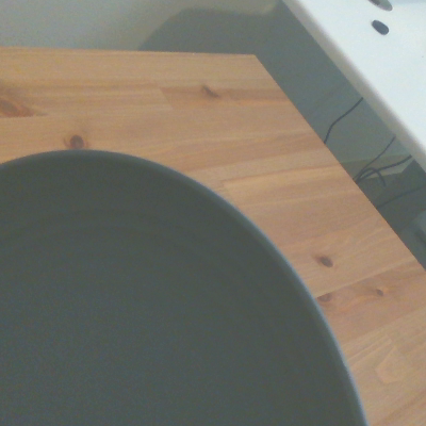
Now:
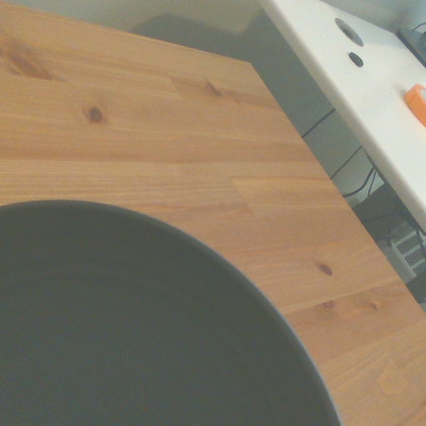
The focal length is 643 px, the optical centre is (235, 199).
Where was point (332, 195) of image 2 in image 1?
[341, 181]
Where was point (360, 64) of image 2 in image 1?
[385, 31]
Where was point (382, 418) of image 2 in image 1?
[378, 407]
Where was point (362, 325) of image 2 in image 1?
[363, 314]
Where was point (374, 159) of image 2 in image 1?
[396, 134]
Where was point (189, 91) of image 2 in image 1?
[181, 99]
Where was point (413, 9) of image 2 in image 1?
out of view
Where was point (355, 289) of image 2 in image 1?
[358, 277]
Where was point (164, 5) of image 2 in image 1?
[184, 0]
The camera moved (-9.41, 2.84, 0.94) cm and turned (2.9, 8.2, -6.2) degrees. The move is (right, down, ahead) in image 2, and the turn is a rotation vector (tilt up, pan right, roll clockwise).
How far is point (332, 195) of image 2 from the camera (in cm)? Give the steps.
In image 1: (341, 181)
Lens distortion: small
Without the rotation = (341, 181) rotated by (-2.9, -8.2, 6.2) degrees = (248, 220)
Shift in x = 248 - 332 = -84 px
Pixels from centre = 248 - 235 = 13 px
Depth = (focal length · move right - pixels from centre · move ahead) / shift = (643 · (-9.41) - 13 · 0.94) / (-84) = (-6050.63 - 12.22) / (-84) = -6062.85 / (-84) = 72.2 cm
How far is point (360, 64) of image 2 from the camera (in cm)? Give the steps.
In image 1: (385, 31)
Lens distortion: small
Without the rotation = (385, 31) rotated by (-2.9, -8.2, 6.2) degrees = (304, 81)
Shift in x = 304 - 360 = -56 px
Pixels from centre = 304 - 235 = 69 px
Depth = (focal length · move right - pixels from centre · move ahead) / shift = (643 · (-9.41) - 69 · 0.94) / (-56) = (-6050.63 - 64.86) / (-56) = -6115.49 / (-56) = 109.2 cm
